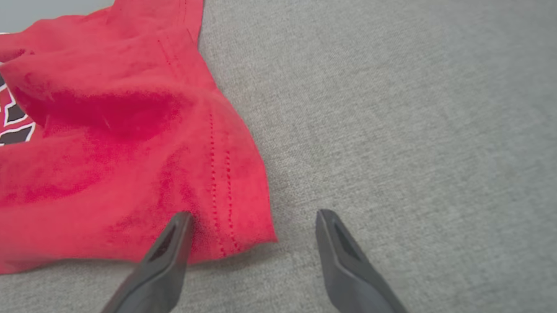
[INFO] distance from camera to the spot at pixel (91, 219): 5 in
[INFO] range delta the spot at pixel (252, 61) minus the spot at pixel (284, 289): 3 in
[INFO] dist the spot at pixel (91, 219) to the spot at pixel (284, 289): 3 in
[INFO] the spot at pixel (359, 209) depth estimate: 4 in
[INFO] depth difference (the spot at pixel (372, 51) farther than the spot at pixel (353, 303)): 3 in
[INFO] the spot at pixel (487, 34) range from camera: 6 in
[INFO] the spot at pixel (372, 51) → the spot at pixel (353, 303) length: 5 in
